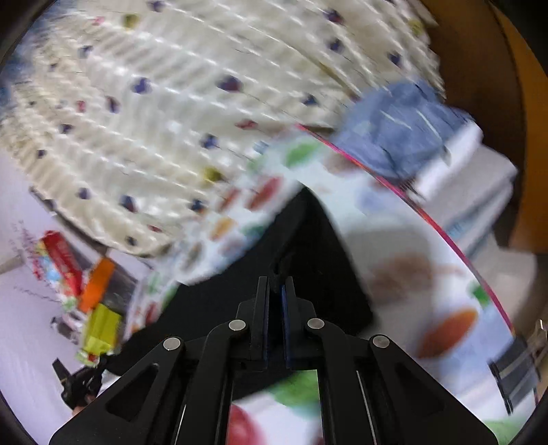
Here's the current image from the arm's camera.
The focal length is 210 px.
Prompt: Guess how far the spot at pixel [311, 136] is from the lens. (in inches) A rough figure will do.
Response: Roughly 17 in

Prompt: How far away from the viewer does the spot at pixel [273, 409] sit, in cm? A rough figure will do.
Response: Roughly 15 cm

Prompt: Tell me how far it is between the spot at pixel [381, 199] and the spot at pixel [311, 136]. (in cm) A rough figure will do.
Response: Roughly 27 cm

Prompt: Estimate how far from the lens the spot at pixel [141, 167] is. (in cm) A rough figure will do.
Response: Roughly 50 cm

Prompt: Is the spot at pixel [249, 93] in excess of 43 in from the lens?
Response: No

